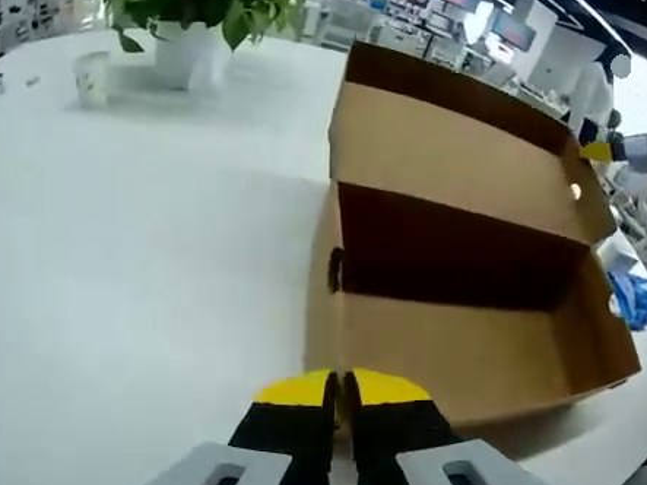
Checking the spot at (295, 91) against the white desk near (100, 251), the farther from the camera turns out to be the spot at (295, 91).
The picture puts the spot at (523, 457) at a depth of 172mm.
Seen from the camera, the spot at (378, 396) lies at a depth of 89mm.
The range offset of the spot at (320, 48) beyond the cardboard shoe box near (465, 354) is 668mm.
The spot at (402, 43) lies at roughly 2487mm from the camera.
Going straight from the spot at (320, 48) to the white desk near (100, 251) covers 939mm.
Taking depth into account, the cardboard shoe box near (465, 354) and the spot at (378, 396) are 154mm apart.
